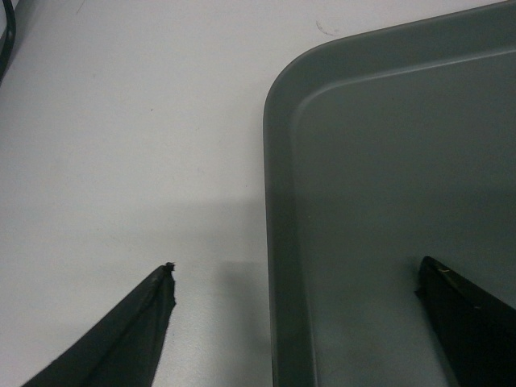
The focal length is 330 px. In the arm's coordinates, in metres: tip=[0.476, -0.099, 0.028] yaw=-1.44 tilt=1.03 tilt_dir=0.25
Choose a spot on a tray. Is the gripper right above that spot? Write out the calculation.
Tray: pixel (389, 124)
Where the gripper would land: (295, 278)
Offset right in the picture: about 0.041 m
Offset up in the picture: about 0.058 m
Picture right, in the arm's axes = (cos(yaw), sin(yaw)) = (cos(-1.44), sin(-1.44)) = (0.130, -0.991)
Picture up, in the arm's axes = (-sin(yaw), cos(yaw)) = (0.991, 0.130)
Move = offset right * picture right + offset up * picture up = 0.041 * (0.130, -0.991) + 0.058 * (0.991, 0.130) = (0.063, -0.033) m
Target = tip + move = (0.476, -0.099) + (0.063, -0.033) = (0.539, -0.132) m
Length of the move = sqrt(0.063^2 + (-0.033)^2) = 0.071 m
Lined up (within 0.02 m)? 0.071 >= 0.02, so no
